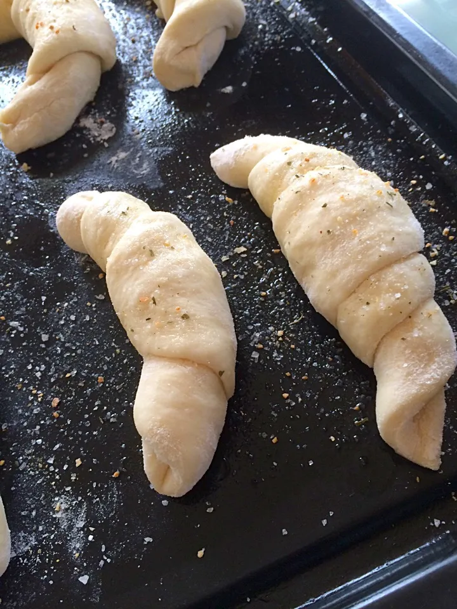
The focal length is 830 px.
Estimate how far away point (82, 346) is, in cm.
34.3
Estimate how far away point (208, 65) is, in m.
0.407
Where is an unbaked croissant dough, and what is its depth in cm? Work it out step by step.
Pixel: (164, 328)
Edge pixels: (123, 194), (204, 471)
Apparent span = √((204 - 123)² + (471 - 194)²) = 289 px
Actual span ≈ 10.8 cm
Distance = focal length · actual span / apparent span = 830 · 10.8 / 289 = 31.0 cm
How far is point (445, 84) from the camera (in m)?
0.352
